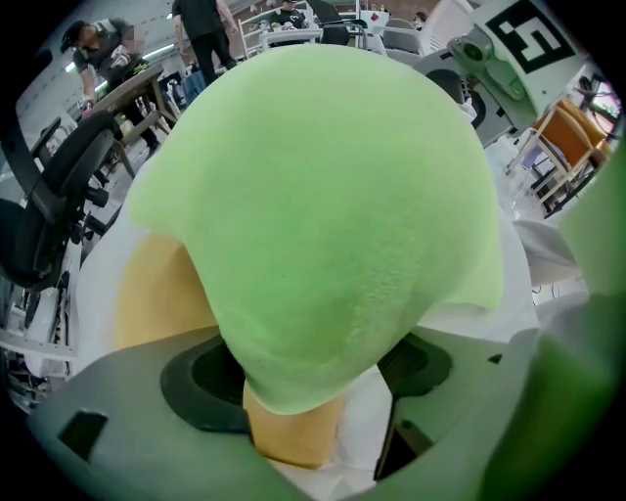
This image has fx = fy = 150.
- the surface at (x=420, y=353) camera distance: 80 millimetres
